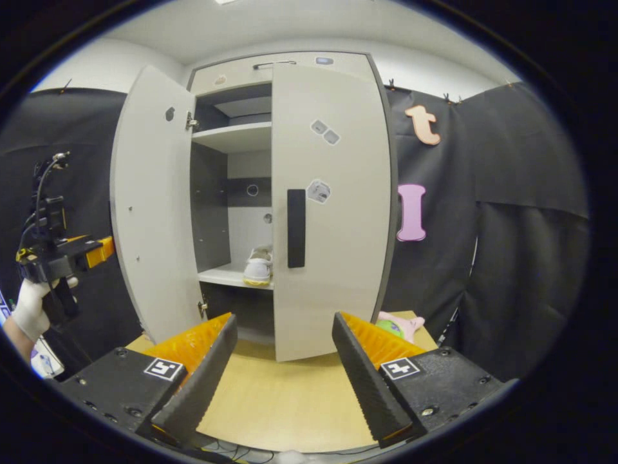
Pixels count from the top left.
Question: Say the depth of the cabinet @ (253, 154). Round it.
Answer: 70 cm.

Question: How far is pixel (189, 177) from me, looking through this camera? Round it.
Answer: 47 cm.

Question: depth from camera for the shoe @ (258, 265)
Round it.
Answer: 50 cm.

Question: For the log: distance between the shoe @ (258, 265) and the cabinet @ (253, 154)? Round it.
Answer: 48 cm.

Question: How far away from the viewer does pixel (267, 331) sit? Round it.
Answer: 55 cm.

